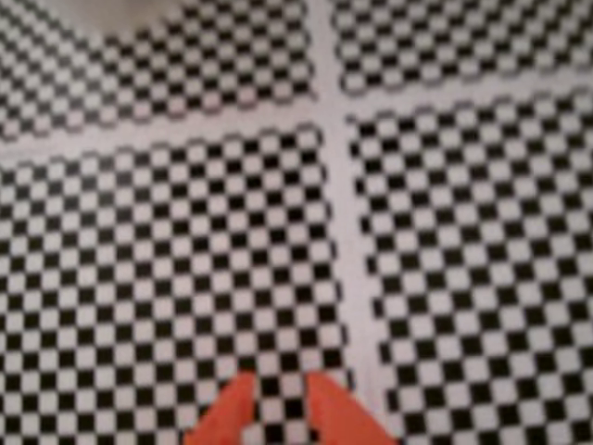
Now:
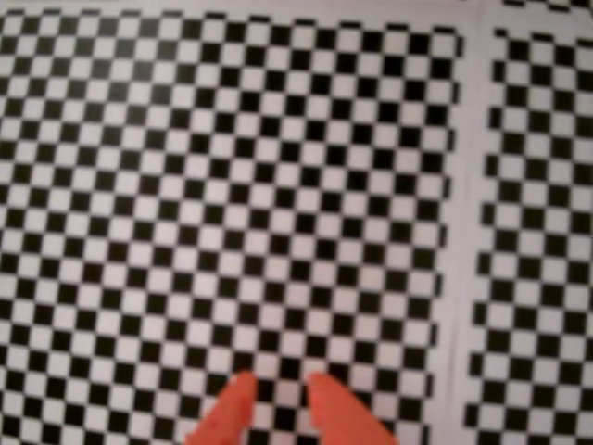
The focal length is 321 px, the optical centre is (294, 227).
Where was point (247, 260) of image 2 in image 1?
[176, 344]
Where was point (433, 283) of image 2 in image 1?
[335, 333]
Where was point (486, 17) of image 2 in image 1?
[336, 109]
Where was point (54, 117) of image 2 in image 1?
[5, 252]
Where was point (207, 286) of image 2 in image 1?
[145, 375]
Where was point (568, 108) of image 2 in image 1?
[416, 167]
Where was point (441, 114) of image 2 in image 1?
[315, 192]
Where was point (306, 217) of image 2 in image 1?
[221, 296]
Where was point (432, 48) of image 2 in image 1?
[298, 143]
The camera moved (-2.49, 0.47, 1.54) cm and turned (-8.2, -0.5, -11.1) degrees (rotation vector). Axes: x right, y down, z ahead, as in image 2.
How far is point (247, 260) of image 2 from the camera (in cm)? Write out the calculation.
Match in image 1: (176, 344)
Lens distortion: small
Without the rotation = (176, 344) rotated by (8.2, 0.5, 11.1) degrees = (168, 271)
Disparity in x = 168 − 247 = -79 px
Pixels from centre = 168 − 294 = -126 px
Depth = (focal length × move right − pixels from centre × move ahead) / disparity = (321 × (-2.49) − (-126) × 1.54) / (-79) = (-799.29 − (-194.04)) / (-79) = -605.25 / (-79) = 7.7 cm
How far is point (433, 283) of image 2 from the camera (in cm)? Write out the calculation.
Match in image 1: (335, 333)
Lens distortion: small
Without the rotation = (335, 333) rotated by (8.2, 0.5, 11.1) degrees = (320, 290)
Disparity in x = 320 − 433 = -113 px
Pixels from centre = 320 − 294 = 26 px
Depth = (focal length × move right − pixels from centre × move ahead) / disparity = (321 × (-2.49) − 26 × 1.54) / (-113) = (-799.29 − 40.04) / (-113) = -839.33 / (-113) = 7.4 cm
